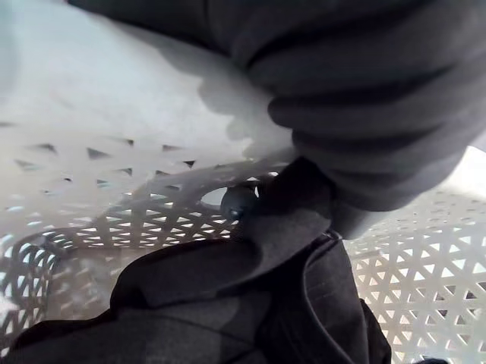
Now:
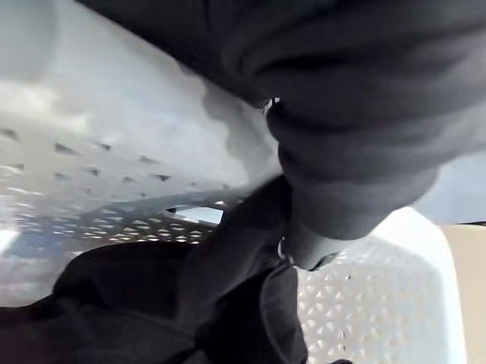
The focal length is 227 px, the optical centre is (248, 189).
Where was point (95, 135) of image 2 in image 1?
moved
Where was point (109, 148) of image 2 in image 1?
moved
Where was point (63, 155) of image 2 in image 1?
moved
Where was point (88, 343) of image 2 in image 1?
on the gripper
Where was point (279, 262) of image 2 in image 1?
on the gripper
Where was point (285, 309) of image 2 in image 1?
on the gripper
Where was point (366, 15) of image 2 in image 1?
on the gripper
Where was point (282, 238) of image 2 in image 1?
on the gripper
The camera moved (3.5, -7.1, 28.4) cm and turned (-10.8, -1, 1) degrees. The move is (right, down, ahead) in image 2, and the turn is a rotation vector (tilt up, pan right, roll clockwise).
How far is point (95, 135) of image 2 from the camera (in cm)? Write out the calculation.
In image 1: it moved, so can't triangulate
Depth ~ 6.6 cm
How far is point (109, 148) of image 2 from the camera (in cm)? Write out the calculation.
In image 1: it moved, so can't triangulate
Depth ~ 7.1 cm
